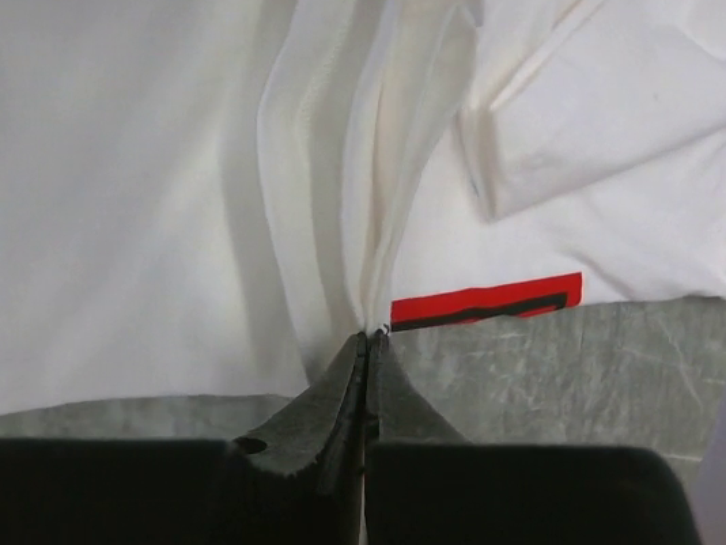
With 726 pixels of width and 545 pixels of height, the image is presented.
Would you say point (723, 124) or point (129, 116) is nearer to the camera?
point (129, 116)

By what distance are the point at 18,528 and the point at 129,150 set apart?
17.4 centimetres

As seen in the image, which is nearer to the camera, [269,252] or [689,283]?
[269,252]

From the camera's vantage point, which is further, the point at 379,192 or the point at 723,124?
the point at 723,124

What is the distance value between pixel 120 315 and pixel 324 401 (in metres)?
0.13

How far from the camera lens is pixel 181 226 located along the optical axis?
7.71 inches

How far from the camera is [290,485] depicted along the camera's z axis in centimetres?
4.4

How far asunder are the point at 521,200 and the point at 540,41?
6.7 centimetres

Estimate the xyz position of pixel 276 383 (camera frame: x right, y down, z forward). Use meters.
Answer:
(-0.036, 0.046, 0.223)

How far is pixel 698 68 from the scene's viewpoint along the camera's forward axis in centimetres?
23.8

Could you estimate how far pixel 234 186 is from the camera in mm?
198

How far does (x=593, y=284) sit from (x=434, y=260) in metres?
0.10

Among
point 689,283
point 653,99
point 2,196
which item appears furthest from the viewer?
point 689,283

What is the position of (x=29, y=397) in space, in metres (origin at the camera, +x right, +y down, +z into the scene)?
(-0.117, 0.044, 0.192)

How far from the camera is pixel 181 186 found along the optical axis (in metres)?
0.19

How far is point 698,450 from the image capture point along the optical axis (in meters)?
0.40

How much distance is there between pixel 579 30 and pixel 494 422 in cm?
20.4

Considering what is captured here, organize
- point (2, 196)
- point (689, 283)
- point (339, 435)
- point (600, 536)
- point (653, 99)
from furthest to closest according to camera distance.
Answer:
point (689, 283) → point (653, 99) → point (2, 196) → point (339, 435) → point (600, 536)

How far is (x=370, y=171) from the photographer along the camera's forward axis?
7.26 inches

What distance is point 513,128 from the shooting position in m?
0.21

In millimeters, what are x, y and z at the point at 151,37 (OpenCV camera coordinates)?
(-69, -77, 179)

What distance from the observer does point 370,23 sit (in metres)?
0.18

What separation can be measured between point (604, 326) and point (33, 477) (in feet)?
1.06
